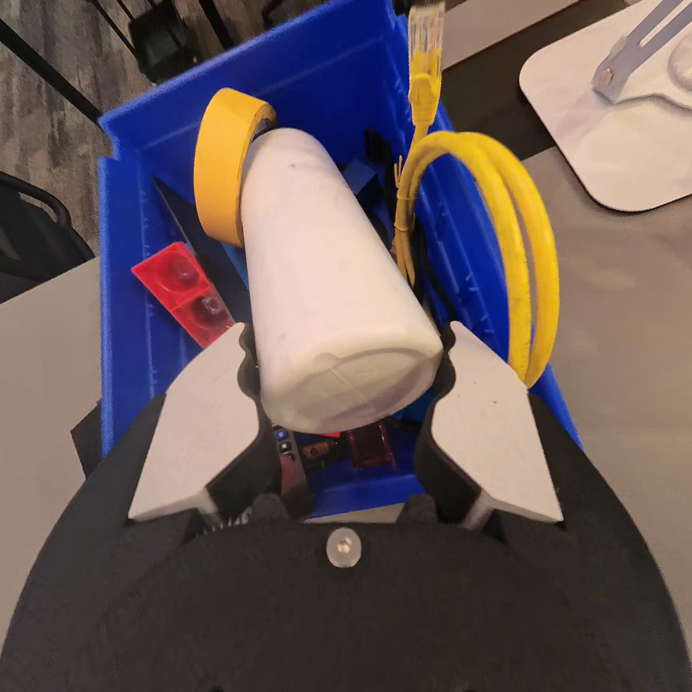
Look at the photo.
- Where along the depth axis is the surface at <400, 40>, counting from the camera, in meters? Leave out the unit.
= 0.166
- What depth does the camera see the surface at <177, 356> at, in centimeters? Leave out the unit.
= 20.6
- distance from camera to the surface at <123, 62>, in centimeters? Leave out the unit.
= 161.4
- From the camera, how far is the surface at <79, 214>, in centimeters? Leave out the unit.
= 144.9
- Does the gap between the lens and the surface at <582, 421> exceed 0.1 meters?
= Yes
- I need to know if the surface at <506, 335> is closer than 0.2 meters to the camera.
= Yes
